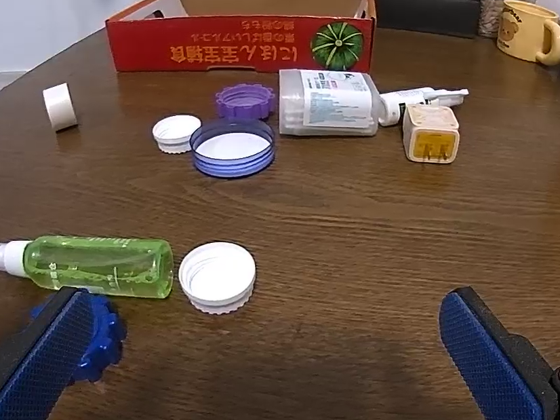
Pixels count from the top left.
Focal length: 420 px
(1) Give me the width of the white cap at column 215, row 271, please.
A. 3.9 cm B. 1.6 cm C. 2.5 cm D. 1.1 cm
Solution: A
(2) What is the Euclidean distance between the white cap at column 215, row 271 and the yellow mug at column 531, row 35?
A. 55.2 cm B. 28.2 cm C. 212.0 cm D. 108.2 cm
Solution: A
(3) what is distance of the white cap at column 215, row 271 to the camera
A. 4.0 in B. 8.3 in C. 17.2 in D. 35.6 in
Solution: B
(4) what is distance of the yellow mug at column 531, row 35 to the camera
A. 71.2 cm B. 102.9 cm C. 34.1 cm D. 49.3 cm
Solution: D
